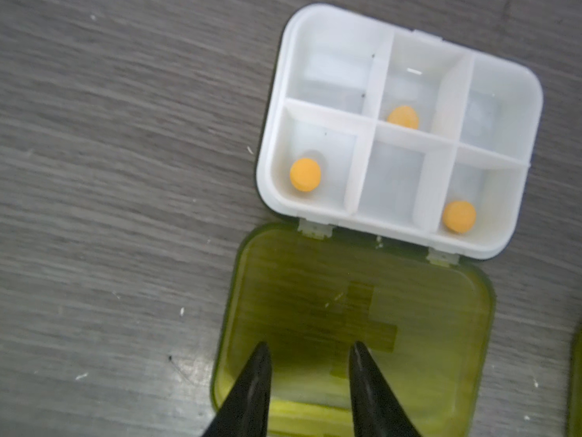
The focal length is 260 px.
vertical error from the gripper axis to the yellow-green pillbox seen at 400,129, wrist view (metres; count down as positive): -0.068
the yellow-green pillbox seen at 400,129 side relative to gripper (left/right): right
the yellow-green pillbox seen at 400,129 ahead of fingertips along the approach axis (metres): 0.030
